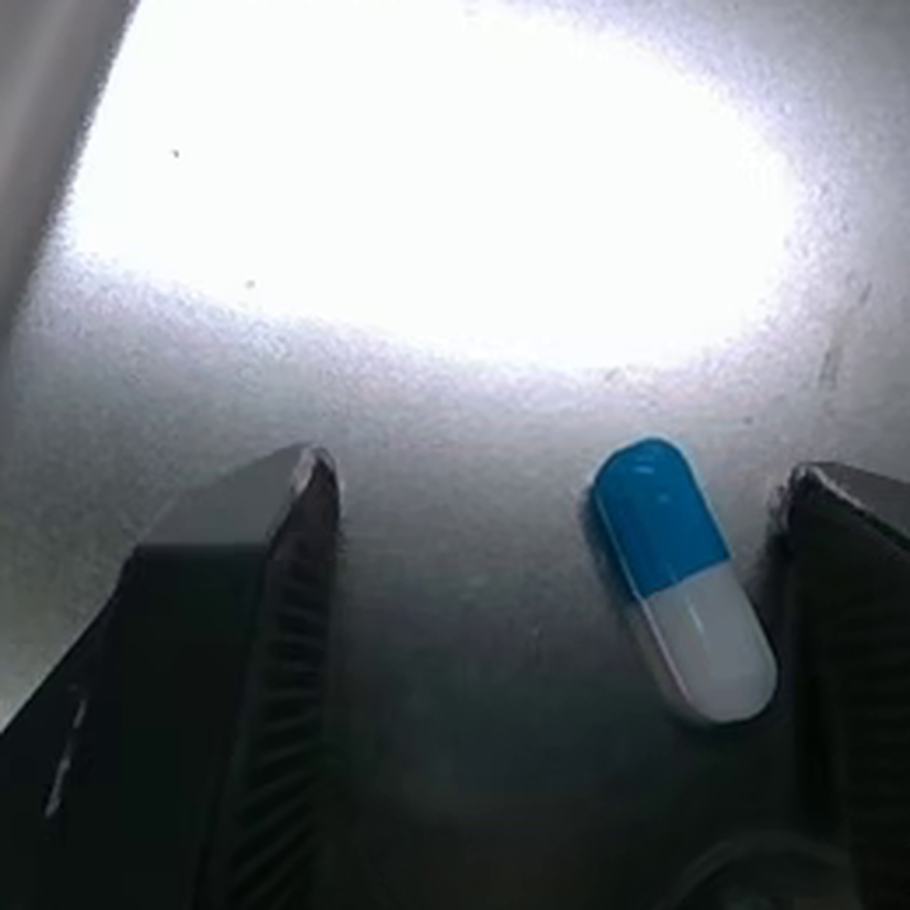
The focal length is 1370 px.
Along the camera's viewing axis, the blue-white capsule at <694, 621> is 102 mm out.
